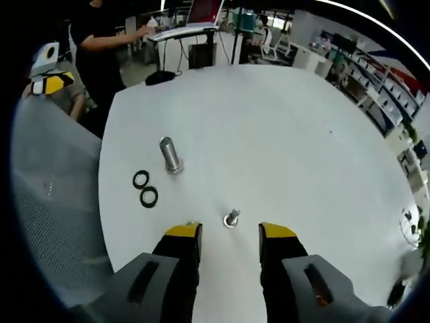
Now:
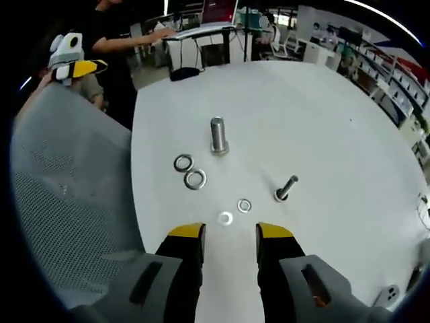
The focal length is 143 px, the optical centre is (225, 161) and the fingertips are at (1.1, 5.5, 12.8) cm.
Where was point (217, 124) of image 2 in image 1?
[165, 146]
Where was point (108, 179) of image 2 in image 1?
[78, 188]
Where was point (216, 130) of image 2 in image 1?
[166, 151]
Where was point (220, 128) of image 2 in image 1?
[169, 149]
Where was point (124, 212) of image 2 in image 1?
[91, 221]
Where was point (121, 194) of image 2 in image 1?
[90, 202]
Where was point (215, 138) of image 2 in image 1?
[167, 158]
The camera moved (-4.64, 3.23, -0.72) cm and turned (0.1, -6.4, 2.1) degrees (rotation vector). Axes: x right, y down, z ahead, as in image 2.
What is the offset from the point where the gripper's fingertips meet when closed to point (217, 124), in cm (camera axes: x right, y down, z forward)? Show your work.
Match in image 1: (165, 146)
Lens distortion: too large to triangulate
Depth ≈ 18.6 cm
Right of the camera = (x - centre x) · depth / focal length = (217 - 225) · 18.6 / 143 = -1.0 cm
Down from the camera = (y - centre y) · depth / focal length = (124 - 161) · 18.6 / 143 = -4.8 cm
Offset = (right, down, depth) - fingertips = (-1.0, -4.8, 18.6) - (1.1, 5.5, 12.8) = (-2.1, -10.3, 5.8) cm
Between the fingers? no
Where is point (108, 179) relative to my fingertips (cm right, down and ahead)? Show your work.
Match in image 1: (78, 188)
Lens distortion: too large to triangulate
Depth ≈ 20.9 cm
Right of the camera ≈ -22.9 cm
Down from the camera ≈ 3.4 cm
Offset = (right, down, depth) - fingertips = (-22.9, 3.4, 20.9) - (1.1, 5.5, 12.8) = (-24.0, -2.1, 8.1) cm
Between the fingers? no
